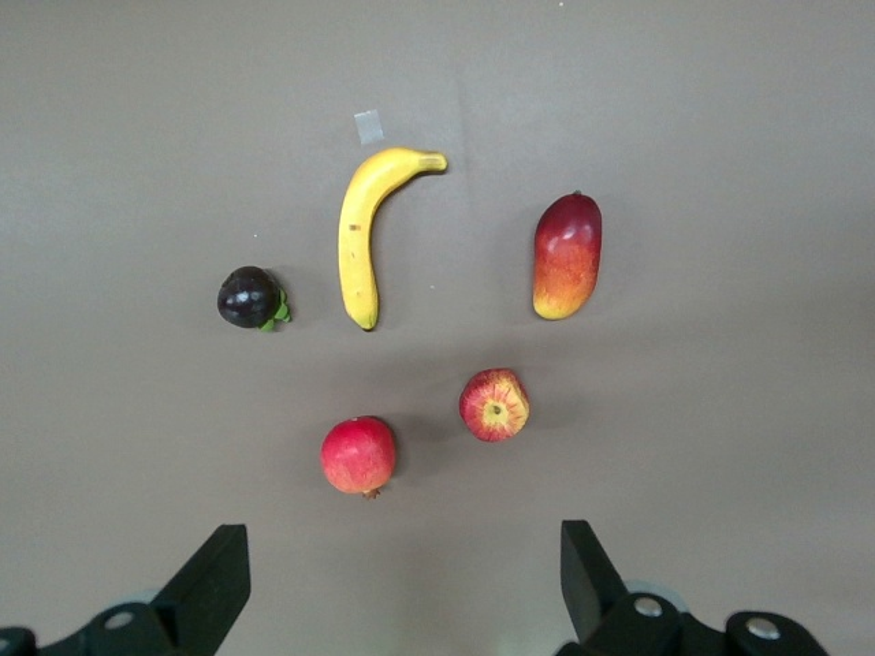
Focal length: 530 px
[request] In a copy of this image mirrored top-to-bottom, is the apple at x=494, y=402 to the right or left of the small plain red fruit at x=360, y=444?
[reply] right
[request] With scissors working up from the picture's bottom, which of the apple or the banana do they reach first?
[reply] the apple
[request] Measuring how far the apple is from the small plain red fruit at x=360, y=444, with the tape's end hooked on the small plain red fruit at x=360, y=444, which way does the tape run across the photo: left or right?
[reply] right
[request] If the picture loses rows of pixels from its bottom, does the apple outlast the banana?
[reply] no
